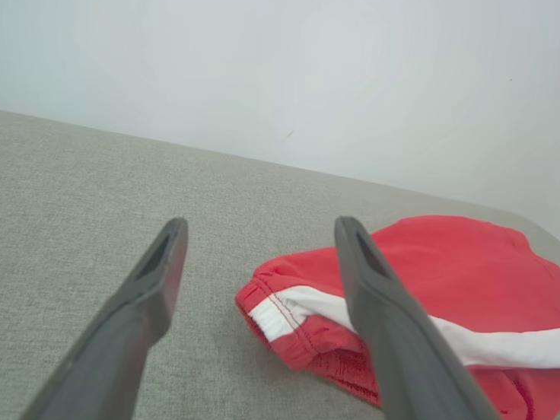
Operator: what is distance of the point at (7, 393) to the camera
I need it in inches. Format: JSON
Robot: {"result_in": 6.5}
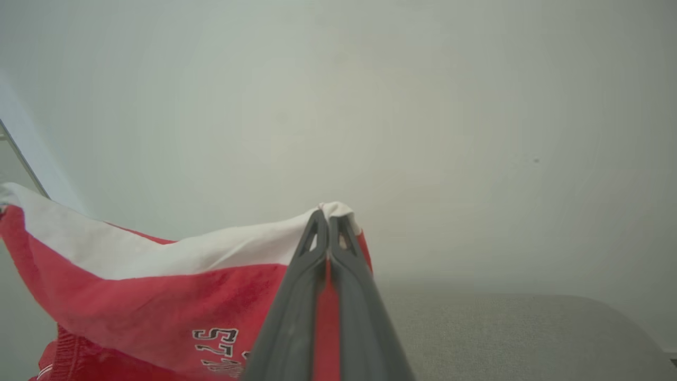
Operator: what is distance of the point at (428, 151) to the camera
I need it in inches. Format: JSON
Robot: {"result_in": 20.9}
